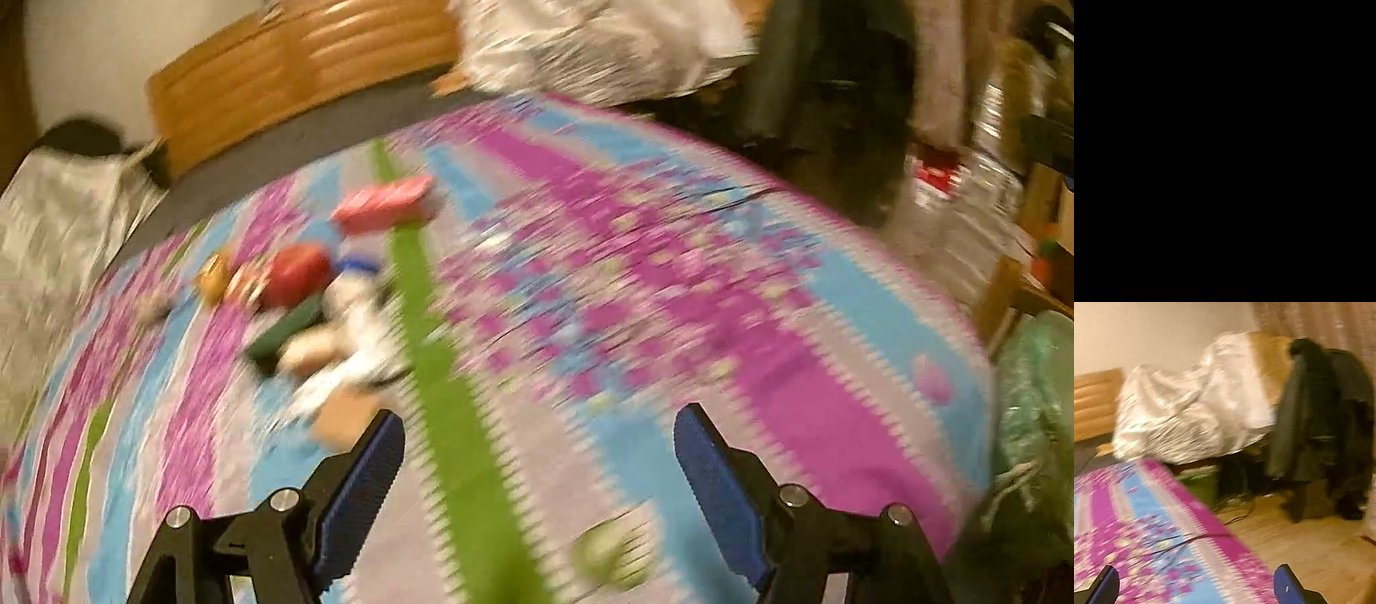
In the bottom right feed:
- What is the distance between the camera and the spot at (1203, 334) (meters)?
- Its depth is about 2.049 m.
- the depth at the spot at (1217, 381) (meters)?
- It's about 1.656 m away.
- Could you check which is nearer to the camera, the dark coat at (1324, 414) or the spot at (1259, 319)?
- That would be the dark coat at (1324, 414).
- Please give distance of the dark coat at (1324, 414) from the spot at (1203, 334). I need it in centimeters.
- That's roughly 149.8 cm.
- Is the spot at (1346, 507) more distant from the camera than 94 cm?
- Yes
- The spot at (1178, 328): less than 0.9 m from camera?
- No
